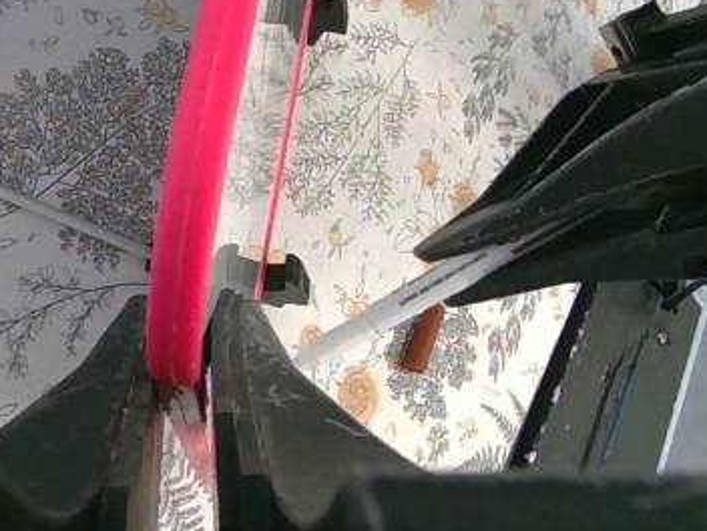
Input: Guess how far pixel 446,346 is from the lens. [mm]
Output: 502
Input: What depth does the camera see pixel 679,161 at, in mm?
Output: 233
Input: What distance is pixel 296,475 from the camera at, in mm?
Output: 74
Input: Has pixel 81,352 got more than 500mm of space between it and the camera? Write 1 for yes and 0 for no.
Output: 0
Input: does pixel 125,393 sit further than 200mm away from the lens
Write 1 for yes and 0 for no.
Output: 0
